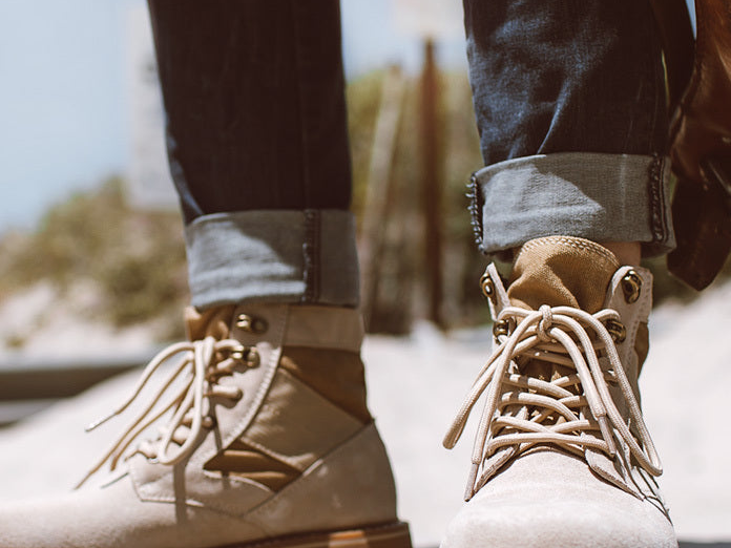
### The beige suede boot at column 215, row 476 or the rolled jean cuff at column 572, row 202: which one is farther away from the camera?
The beige suede boot

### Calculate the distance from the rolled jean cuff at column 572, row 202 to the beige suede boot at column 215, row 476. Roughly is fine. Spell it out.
Twenty-eight centimetres

